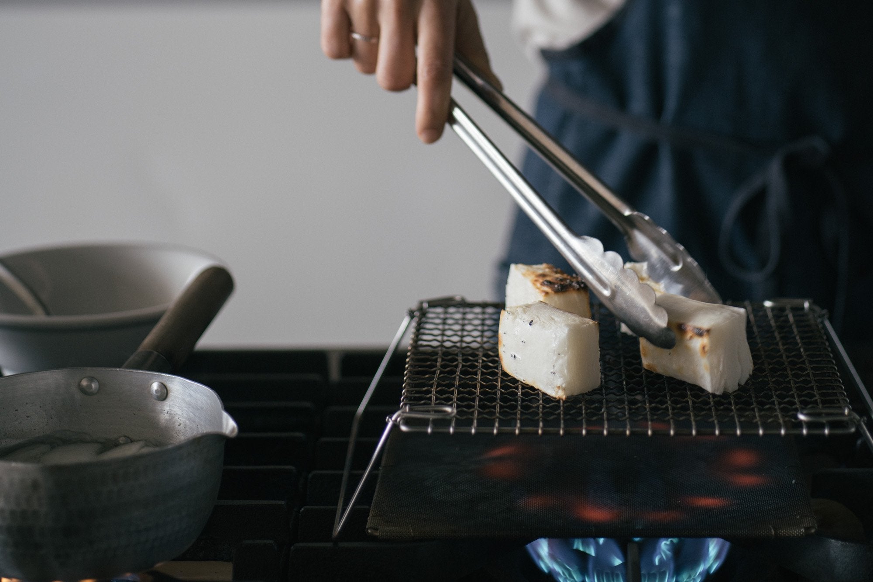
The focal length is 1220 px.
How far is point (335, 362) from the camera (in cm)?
78.2
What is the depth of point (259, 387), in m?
0.722
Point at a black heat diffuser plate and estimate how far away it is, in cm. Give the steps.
Position in the image: (587, 487)
Endpoints: (378, 487), (804, 487)
Size in the image = 804 − 378 = 426 px
Physical size ≈ 21.0 cm
Distance = focal length × physical size / size in the image = 1220 × 21.0 / 426 = 60.1 cm
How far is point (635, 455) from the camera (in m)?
0.621
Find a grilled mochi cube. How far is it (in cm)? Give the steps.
Position in the image: (702, 344)
Endpoints: (654, 302), (751, 367)
Size in the image = √((751 − 654)² + (367 − 302)²) = 117 px
Physical size ≈ 5.7 cm
Distance = focal length × physical size / size in the image = 1220 × 5.7 / 117 = 59.4 cm
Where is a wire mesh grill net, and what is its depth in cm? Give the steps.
Position in the image: (624, 381)
Endpoints: (404, 378), (840, 385)
Size in the image = √((840 − 404)² + (385 − 378)²) = 436 px
Physical size ≈ 21.5 cm
Distance = focal length × physical size / size in the image = 1220 × 21.5 / 436 = 60.2 cm
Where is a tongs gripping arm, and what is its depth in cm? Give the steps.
Position in the image: (572, 245)
Endpoints: (450, 104), (672, 346)
Size in the image = √((672 − 450)² + (346 − 104)²) = 328 px
Physical size ≈ 16.4 cm
Distance = focal length × physical size / size in the image = 1220 × 16.4 / 328 = 61.0 cm
